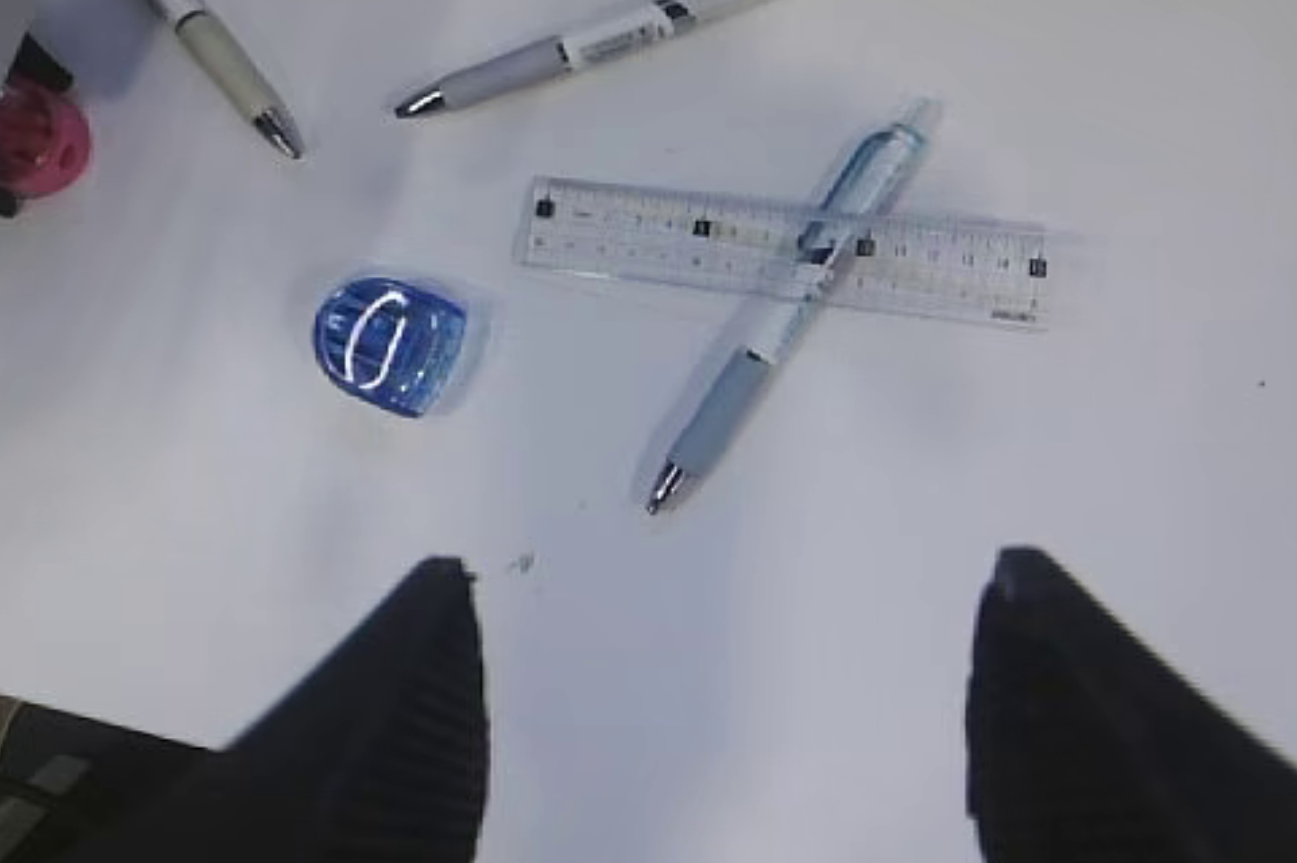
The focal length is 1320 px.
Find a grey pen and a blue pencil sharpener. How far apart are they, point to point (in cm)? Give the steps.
Grey pen: at (877, 168), depth ≈ 39.6 cm
Blue pencil sharpener: at (386, 335), depth ≈ 38.2 cm
Offset across the image ≈ 15.2 cm
Depth offset = 39.6 - 38.2 = 1.4 cm
Distance = √(offset across the image² + depth offset²) = √(15.2² + 1.4²) = 15.3 cm
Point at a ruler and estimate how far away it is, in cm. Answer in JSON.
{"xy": [980, 271], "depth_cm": 39.4}
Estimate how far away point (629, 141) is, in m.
0.408
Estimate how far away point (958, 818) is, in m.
0.375
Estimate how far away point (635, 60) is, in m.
0.412
